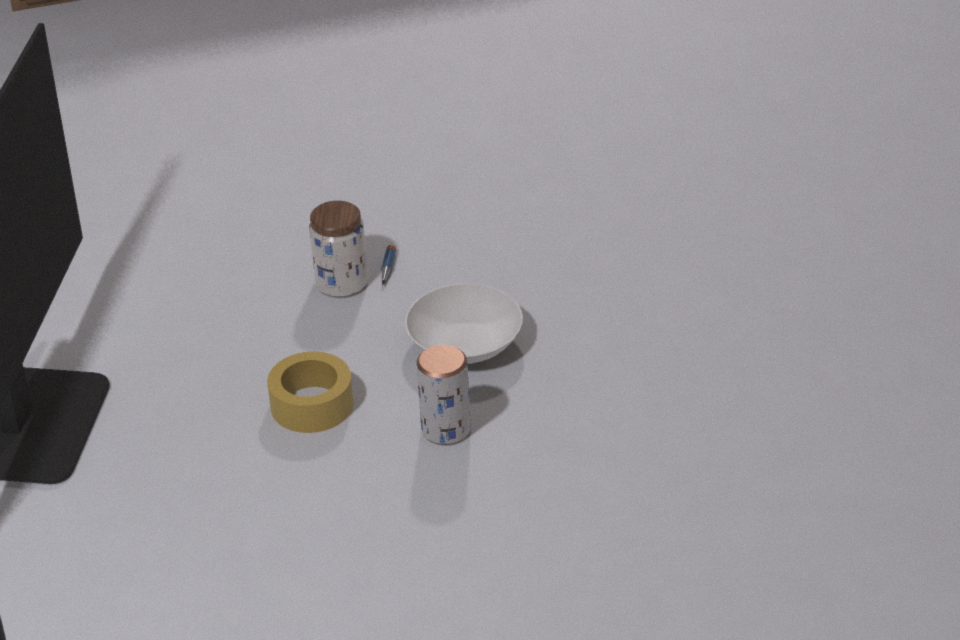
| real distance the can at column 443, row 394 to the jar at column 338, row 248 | 0.4 metres |
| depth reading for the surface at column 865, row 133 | 3.6 metres |
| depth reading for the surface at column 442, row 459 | 3.0 metres |
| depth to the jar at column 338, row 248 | 3.2 metres |
